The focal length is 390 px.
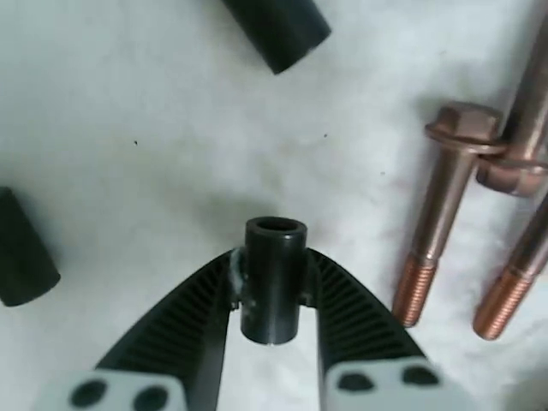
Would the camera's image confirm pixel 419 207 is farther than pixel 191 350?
Yes

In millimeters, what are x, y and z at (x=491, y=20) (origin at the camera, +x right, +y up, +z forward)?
(56, 50, 104)

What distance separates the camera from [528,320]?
138 millimetres

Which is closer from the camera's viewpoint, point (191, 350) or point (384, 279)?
point (191, 350)

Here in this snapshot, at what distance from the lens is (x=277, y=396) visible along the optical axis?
0.499ft

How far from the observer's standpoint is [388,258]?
12.9cm

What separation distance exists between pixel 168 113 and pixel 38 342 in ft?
0.334

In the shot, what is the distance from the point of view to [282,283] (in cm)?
11.0

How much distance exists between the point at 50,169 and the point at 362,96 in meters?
0.097

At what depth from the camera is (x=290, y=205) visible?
123 mm

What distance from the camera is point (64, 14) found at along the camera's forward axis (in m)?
0.104

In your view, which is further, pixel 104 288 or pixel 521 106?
pixel 104 288

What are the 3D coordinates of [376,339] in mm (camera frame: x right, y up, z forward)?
(22, -31, 88)

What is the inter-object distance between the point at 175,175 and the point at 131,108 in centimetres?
2.3

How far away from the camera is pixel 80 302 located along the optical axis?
0.451 ft

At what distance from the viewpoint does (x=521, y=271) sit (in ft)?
0.401

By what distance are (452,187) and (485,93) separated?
1.13 inches
